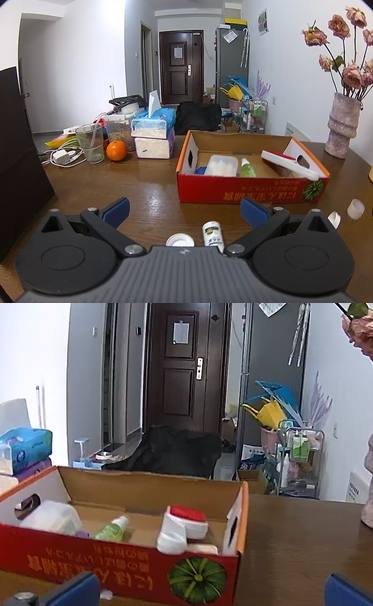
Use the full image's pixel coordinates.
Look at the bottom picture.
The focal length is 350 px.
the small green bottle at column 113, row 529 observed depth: 0.44 m.
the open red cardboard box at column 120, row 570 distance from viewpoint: 0.34 m.
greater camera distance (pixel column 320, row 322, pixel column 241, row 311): Pixel column 241, row 311.
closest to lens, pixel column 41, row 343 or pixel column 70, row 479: Pixel column 70, row 479.
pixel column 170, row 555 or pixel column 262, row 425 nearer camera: Pixel column 170, row 555.
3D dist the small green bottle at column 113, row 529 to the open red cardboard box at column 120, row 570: 0.11 m.
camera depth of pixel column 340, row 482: 1.63 m.
